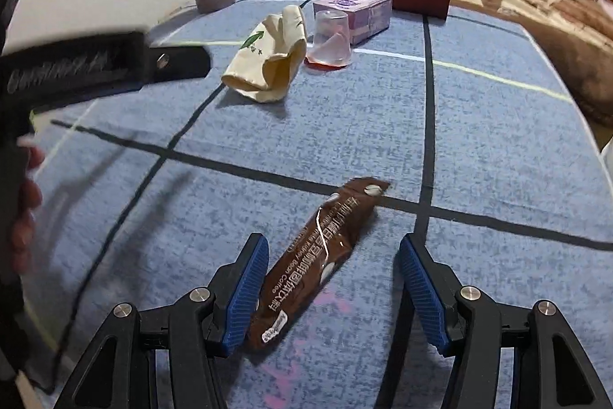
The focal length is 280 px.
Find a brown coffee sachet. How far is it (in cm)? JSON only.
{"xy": [306, 266], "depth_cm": 10.8}
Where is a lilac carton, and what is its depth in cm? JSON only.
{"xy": [368, 9], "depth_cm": 22.5}
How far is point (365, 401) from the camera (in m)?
0.079
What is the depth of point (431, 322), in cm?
7.2
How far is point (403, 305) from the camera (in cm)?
10.4
